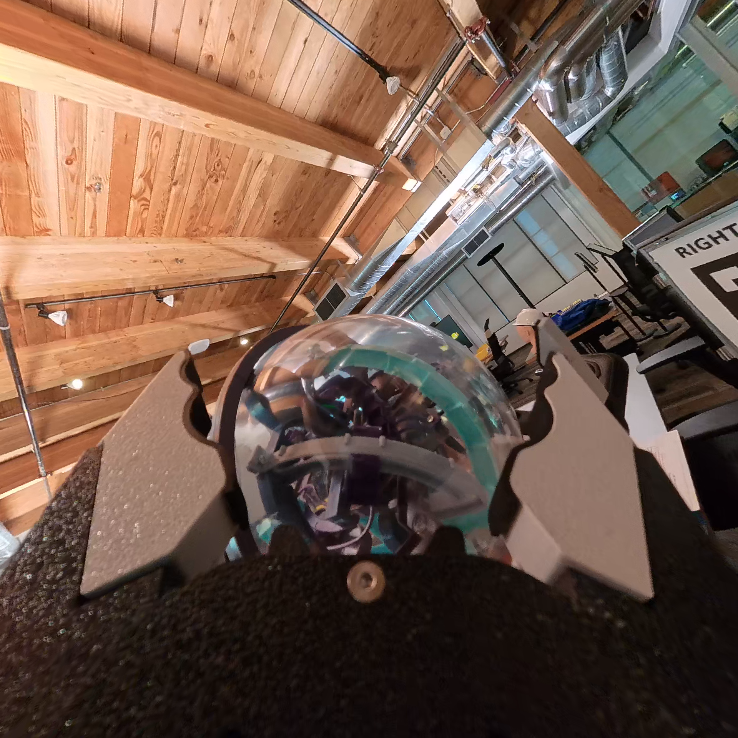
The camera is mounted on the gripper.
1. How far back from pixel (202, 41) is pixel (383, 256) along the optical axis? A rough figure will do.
Pixel (383, 256) sits 2.2m further back.
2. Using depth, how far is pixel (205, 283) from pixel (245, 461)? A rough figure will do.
Roughly 3.9m.
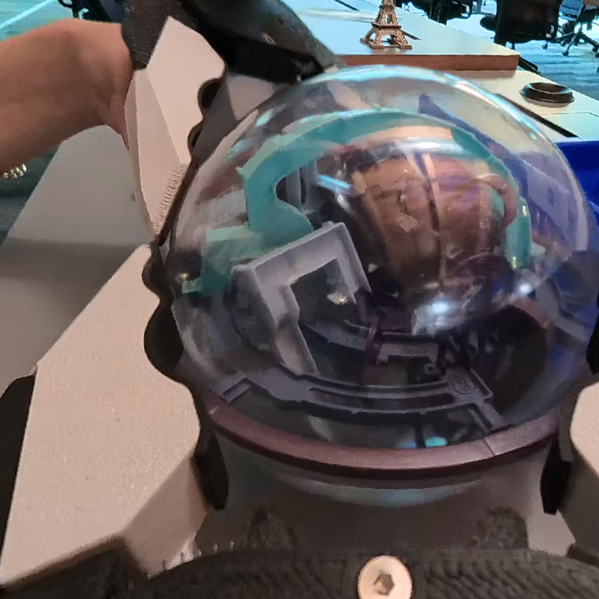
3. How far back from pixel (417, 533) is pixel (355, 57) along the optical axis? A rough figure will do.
Pixel (355, 57) sits 0.6m further back.
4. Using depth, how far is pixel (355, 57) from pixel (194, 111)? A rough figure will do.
Roughly 0.7m.
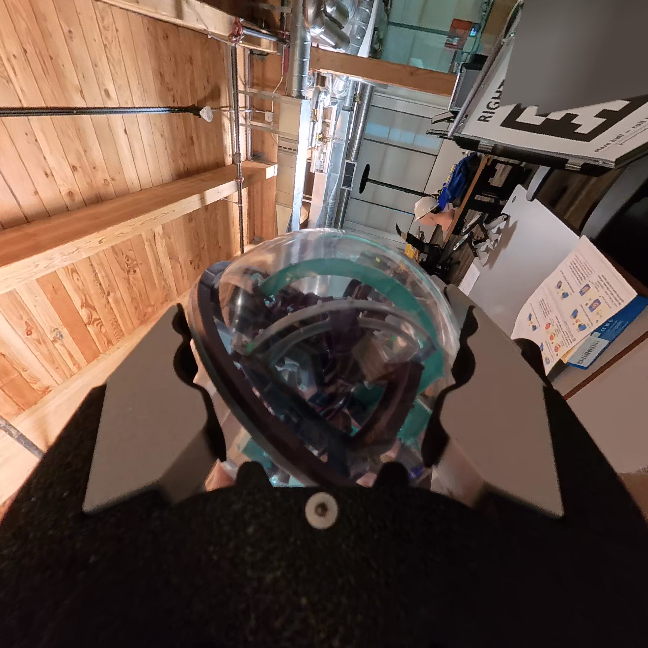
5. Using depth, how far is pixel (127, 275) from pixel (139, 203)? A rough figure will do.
Roughly 0.7m.
